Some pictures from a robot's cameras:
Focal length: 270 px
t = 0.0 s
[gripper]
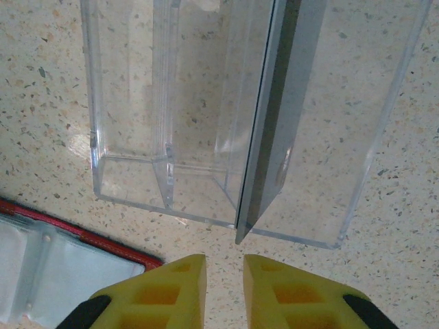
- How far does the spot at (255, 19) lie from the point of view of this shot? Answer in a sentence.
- The scene depth at the spot at (255, 19) is 0.13 meters.
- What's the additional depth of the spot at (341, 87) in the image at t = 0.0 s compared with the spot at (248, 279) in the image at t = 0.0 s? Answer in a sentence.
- The spot at (341, 87) in the image at t = 0.0 s is farther from the camera than the spot at (248, 279) in the image at t = 0.0 s by 0.06 meters.
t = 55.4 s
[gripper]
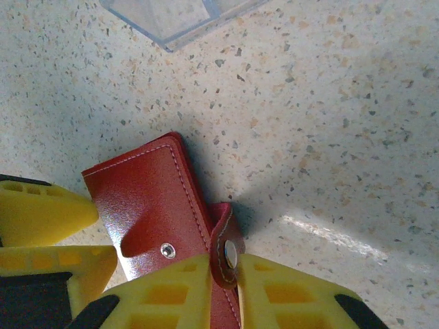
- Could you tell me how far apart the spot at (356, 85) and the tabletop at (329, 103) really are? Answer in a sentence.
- The distance from the spot at (356, 85) to the tabletop at (329, 103) is 0.01 meters.
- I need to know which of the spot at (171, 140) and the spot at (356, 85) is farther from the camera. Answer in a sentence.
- In this photo, of the spot at (171, 140) and the spot at (356, 85), the more distant one is the spot at (171, 140).
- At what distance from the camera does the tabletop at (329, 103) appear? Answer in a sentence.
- Relative to the camera, the tabletop at (329, 103) sits at a depth of 0.10 meters.
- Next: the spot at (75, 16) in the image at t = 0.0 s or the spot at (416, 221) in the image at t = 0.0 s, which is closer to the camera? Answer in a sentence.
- Of the two, the spot at (75, 16) in the image at t = 0.0 s and the spot at (416, 221) in the image at t = 0.0 s, the one nearest the camera is the spot at (75, 16) in the image at t = 0.0 s.
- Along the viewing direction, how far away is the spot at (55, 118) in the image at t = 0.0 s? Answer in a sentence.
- The spot at (55, 118) in the image at t = 0.0 s has a depth from the camera of 0.15 meters.
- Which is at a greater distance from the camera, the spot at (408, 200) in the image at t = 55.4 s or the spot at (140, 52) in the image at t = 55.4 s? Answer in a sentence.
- Of the spot at (408, 200) in the image at t = 55.4 s and the spot at (140, 52) in the image at t = 55.4 s, the one farther from the camera is the spot at (140, 52) in the image at t = 55.4 s.
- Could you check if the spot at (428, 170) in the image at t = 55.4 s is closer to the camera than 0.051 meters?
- no
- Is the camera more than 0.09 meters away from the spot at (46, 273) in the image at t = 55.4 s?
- yes
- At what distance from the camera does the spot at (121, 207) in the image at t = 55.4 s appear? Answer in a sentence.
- The z-distance from the camera to the spot at (121, 207) in the image at t = 55.4 s is 0.14 meters.
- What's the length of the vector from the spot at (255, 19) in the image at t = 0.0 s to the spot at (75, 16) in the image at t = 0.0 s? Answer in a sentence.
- The straight-line distance between the spot at (255, 19) in the image at t = 0.0 s and the spot at (75, 16) in the image at t = 0.0 s is 0.09 meters.
